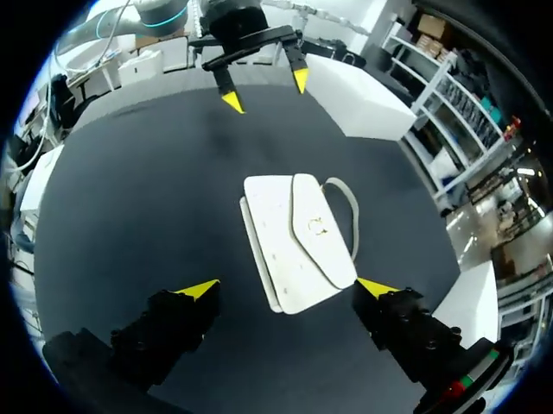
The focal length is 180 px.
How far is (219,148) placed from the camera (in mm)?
349

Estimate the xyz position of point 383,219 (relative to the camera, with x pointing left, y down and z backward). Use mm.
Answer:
(-226, 13, -384)

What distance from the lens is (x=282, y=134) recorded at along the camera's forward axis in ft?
1.370

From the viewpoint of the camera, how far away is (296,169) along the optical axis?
1.234 feet

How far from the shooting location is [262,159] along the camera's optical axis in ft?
1.192

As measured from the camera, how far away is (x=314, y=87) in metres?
0.542

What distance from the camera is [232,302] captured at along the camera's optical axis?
234 millimetres

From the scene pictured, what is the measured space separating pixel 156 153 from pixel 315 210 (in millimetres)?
345

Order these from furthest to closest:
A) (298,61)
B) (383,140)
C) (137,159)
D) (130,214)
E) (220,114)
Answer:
1. (383,140)
2. (220,114)
3. (137,159)
4. (130,214)
5. (298,61)

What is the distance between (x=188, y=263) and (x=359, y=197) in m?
0.362

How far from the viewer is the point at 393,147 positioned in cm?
56.4

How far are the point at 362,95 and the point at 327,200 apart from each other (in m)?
0.317

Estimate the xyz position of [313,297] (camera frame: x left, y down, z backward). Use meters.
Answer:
(-0.035, 0.107, -0.215)

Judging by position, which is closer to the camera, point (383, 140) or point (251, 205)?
point (251, 205)

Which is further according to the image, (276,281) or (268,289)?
(268,289)

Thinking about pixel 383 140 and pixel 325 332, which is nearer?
pixel 325 332

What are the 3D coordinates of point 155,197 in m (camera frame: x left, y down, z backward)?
(0.233, -0.028, -0.265)

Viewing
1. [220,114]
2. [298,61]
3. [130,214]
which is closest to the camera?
[298,61]

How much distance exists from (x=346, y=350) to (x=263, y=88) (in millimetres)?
745

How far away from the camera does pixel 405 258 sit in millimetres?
355

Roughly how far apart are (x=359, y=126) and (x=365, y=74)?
14.35 inches

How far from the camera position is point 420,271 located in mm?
353

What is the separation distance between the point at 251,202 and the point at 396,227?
348 millimetres
